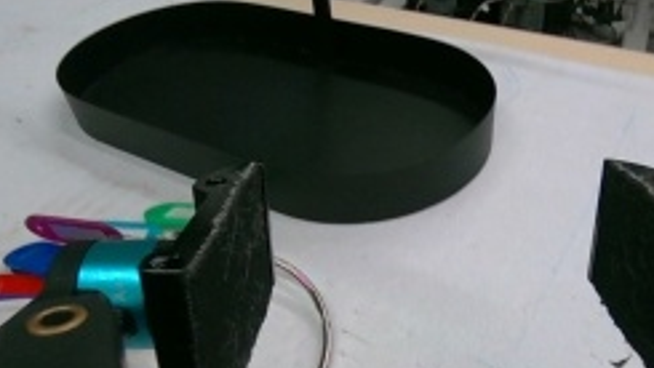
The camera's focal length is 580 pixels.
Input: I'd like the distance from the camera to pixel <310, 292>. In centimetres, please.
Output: Depth: 25.1 cm.
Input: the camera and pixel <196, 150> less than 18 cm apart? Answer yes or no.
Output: No
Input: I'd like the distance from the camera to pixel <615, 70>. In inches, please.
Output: It's 14.8 in away.
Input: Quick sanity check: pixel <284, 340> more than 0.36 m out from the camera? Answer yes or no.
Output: No
